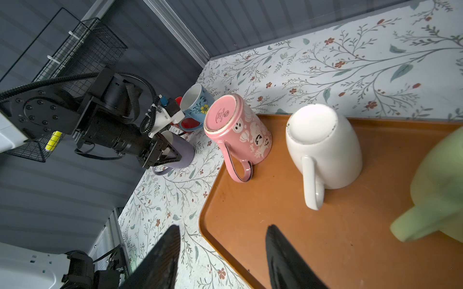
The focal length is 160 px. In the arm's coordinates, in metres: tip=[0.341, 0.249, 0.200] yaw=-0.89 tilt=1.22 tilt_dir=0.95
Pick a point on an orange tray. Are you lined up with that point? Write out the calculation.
Orange tray: at (343, 239)
Going straight down, the gripper lands at: (309, 259)
Error right in the picture ≈ 0.046 m
Error up in the picture ≈ 0.017 m
Picture right, in the arm's axes = (cos(yaw), sin(yaw)) = (cos(-0.89), sin(-0.89)) = (0.629, -0.777)
Picture up, in the arm's axes = (-sin(yaw), cos(yaw)) = (0.777, 0.629)
Move = error right × picture right + error up × picture up = 0.046 × (0.629, -0.777) + 0.017 × (0.777, 0.629) = (0.042, -0.025) m
Target = tip + move = (0.341, 0.249) + (0.042, -0.025) = (0.383, 0.224) m
Length of the move = √(0.042² + (-0.025)²) = 0.049 m
Lined up (within 0.02 m)? 0.049 ≥ 0.02, so no
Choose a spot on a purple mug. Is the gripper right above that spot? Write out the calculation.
Purple mug: at (180, 143)
Going straight down, the gripper lands at: (309, 259)
Error right in the picture ≈ -0.236 m
Error up in the picture ≈ 0.245 m
Picture right, in the arm's axes = (cos(yaw), sin(yaw)) = (cos(-0.89), sin(-0.89)) = (0.629, -0.777)
Picture up, in the arm's axes = (-sin(yaw), cos(yaw)) = (0.777, 0.629)
Move = error right × picture right + error up × picture up = -0.236 × (0.629, -0.777) + 0.245 × (0.777, 0.629) = (0.042, 0.337) m
Target = tip + move = (0.341, 0.249) + (0.042, 0.337) = (0.383, 0.586) m
Length of the move = √(0.042² + 0.337²) = 0.340 m
Lined up (within 0.02 m)? 0.340 ≥ 0.02, so no
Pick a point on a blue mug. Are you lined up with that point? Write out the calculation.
Blue mug: at (196, 102)
Going straight down, the gripper lands at: (309, 259)
Error right in the picture ≈ -0.146 m
Error up in the picture ≈ 0.297 m
Picture right, in the arm's axes = (cos(yaw), sin(yaw)) = (cos(-0.89), sin(-0.89)) = (0.629, -0.777)
Picture up, in the arm's axes = (-sin(yaw), cos(yaw)) = (0.777, 0.629)
Move = error right × picture right + error up × picture up = -0.146 × (0.629, -0.777) + 0.297 × (0.777, 0.629) = (0.139, 0.300) m
Target = tip + move = (0.341, 0.249) + (0.139, 0.300) = (0.480, 0.549) m
Length of the move = √(0.139² + 0.300²) = 0.331 m
Lined up (within 0.02 m)? 0.331 ≥ 0.02, so no
